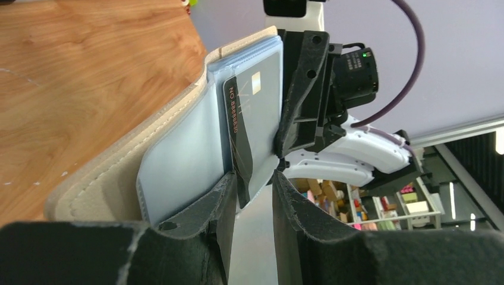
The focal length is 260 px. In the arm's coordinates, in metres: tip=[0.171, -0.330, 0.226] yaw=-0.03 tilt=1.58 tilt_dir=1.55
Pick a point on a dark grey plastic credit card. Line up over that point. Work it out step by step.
Dark grey plastic credit card: pixel (252, 124)
Going straight down, the gripper lands at: (38, 236)
Gap right in the image: about -0.018 m (as if seen from straight overhead; perspective puts the point's pixel right of the landing spot)
Gap up in the image: about 0.021 m
Image right, in the arm's axes = (cos(yaw), sin(yaw)) = (cos(-0.03), sin(-0.03)) = (1.000, -0.030)
Image up, in the arm's axes = (-sin(yaw), cos(yaw)) = (0.030, 1.000)
Move = gap right * image right + gap up * image up = -0.018 * (1.000, -0.030) + 0.021 * (0.030, 1.000) = (-0.017, 0.022) m
Target = tip + move = (0.171, -0.330) + (-0.017, 0.022) = (0.154, -0.308) m
Length of the move = sqrt((-0.017)^2 + 0.022^2) = 0.028 m
Lined up already (within 0.02 m)? 0.028 >= 0.02, so no
